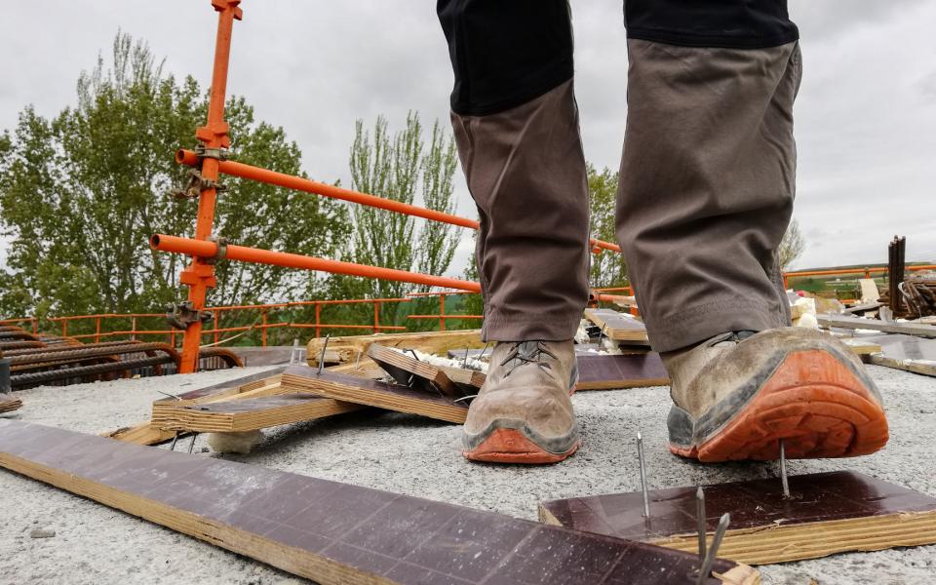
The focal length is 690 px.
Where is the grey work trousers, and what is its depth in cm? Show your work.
Pixel: (662, 197)
Edge pixels: (478, 255), (794, 141)
Size in the image = sqrt((794 - 478)**2 + (255 - 141)**2) = 336 px
Real size ~ 37.6 cm
Distance = focal length * real size / size in the image = 690 * 37.6 / 336 = 77.2 cm
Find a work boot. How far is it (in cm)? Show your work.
Pixel: (771, 398)
Edge pixels: (672, 394), (880, 404)
Size in the image = sqrt((880 - 672)**2 + (404 - 394)**2) = 208 px
Real size ~ 18.9 cm
Distance = focal length * real size / size in the image = 690 * 18.9 / 208 = 62.7 cm
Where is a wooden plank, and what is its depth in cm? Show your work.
Pixel: (253, 412)
Edge pixels: (159, 424), (364, 407)
Size in the image = sqrt((364 - 159)**2 + (424 - 407)**2) = 206 px
Real size ~ 28.6 cm
Distance = focal length * real size / size in the image = 690 * 28.6 / 206 = 95.8 cm
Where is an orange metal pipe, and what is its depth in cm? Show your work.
Pixel: (343, 195)
Edge pixels: (175, 156), (620, 250)
Size in the image = sqrt((620 - 175)**2 + (250 - 156)**2) = 455 px
Real size ~ 141.8 cm
Distance = focal length * real size / size in the image = 690 * 141.8 / 455 = 215.0 cm
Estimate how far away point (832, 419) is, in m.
0.594
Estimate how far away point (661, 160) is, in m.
0.765
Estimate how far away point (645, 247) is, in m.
0.781
